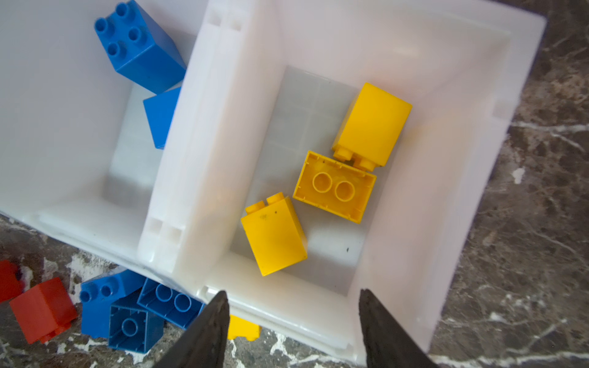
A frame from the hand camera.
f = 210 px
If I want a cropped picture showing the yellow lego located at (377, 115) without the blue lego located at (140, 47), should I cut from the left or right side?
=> Left.
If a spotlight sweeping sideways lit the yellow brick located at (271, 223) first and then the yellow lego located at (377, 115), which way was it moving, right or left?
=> Right.
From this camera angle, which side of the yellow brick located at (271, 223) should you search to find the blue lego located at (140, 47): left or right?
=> Left.
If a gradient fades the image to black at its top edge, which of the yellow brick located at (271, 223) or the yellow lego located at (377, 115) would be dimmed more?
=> The yellow lego.
